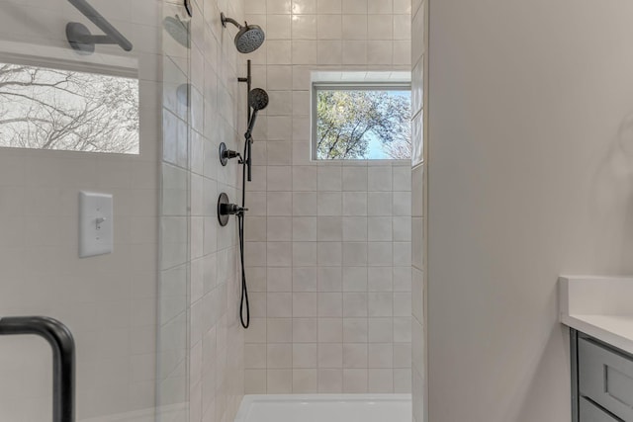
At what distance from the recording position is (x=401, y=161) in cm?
238

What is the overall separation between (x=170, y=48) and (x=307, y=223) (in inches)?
56.8

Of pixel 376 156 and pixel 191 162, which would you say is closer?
pixel 191 162

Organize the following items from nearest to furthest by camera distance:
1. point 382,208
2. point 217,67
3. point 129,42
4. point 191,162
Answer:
point 129,42 → point 191,162 → point 217,67 → point 382,208

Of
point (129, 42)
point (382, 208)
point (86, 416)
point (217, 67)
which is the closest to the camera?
point (86, 416)

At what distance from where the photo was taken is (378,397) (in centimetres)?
231

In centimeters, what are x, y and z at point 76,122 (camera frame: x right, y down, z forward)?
(-47, -17, 71)

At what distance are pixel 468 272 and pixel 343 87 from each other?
77.0 inches

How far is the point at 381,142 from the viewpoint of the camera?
2.55m

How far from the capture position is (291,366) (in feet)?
7.74

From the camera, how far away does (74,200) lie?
2.29 feet

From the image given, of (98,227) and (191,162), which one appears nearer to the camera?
(98,227)

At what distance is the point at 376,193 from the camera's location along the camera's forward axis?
237 cm

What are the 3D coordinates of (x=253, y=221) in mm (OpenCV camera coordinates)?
(-413, 72, 2371)

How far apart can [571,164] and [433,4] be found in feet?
1.81

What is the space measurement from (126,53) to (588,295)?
128 centimetres

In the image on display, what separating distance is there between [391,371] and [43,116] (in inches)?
91.3

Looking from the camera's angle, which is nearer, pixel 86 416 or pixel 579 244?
pixel 86 416

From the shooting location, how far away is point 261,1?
2.35 m

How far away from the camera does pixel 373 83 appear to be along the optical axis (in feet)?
8.45

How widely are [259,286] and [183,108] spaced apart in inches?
55.6

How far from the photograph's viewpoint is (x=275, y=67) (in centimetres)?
236

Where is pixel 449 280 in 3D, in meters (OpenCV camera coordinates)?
(0.35, 0.18, 0.95)
